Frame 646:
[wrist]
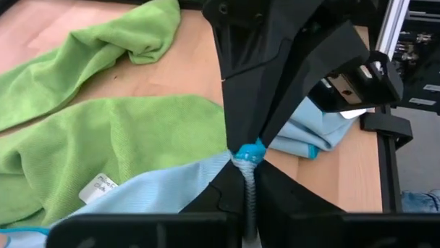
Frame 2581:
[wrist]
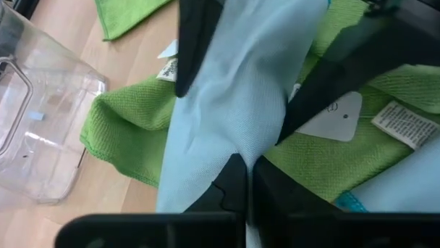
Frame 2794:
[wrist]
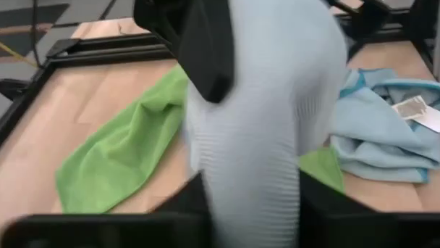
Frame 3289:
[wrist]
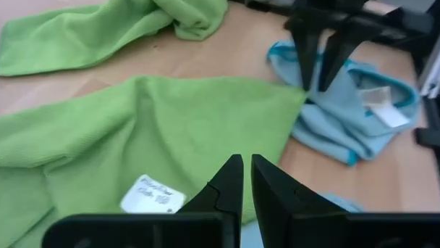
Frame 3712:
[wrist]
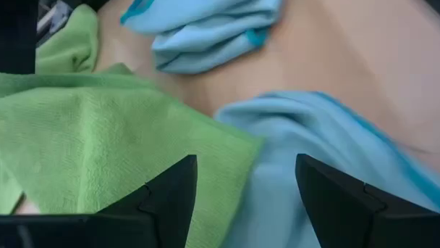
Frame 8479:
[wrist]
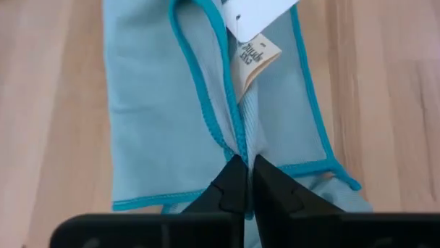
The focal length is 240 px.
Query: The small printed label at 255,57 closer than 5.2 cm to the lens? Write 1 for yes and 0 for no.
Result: 0
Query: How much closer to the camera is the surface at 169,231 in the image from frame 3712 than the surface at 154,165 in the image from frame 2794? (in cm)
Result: 26 cm
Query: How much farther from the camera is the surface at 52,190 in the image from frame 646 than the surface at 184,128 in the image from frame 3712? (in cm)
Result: 11 cm
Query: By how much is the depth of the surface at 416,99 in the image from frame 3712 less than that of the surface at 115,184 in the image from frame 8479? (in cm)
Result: 5 cm
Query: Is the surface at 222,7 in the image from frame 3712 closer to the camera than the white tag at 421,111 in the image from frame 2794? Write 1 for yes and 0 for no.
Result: 1
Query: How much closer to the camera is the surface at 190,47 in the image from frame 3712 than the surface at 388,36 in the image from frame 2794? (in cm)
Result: 19 cm
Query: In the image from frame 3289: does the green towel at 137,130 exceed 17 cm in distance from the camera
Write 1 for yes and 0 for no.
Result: 1
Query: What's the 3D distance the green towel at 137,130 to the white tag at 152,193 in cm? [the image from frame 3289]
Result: 7 cm
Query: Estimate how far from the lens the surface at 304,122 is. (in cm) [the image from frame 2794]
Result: 8 cm
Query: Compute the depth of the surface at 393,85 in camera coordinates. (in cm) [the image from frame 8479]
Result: 19 cm
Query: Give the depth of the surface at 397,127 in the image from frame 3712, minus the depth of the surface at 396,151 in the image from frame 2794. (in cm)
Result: -15 cm
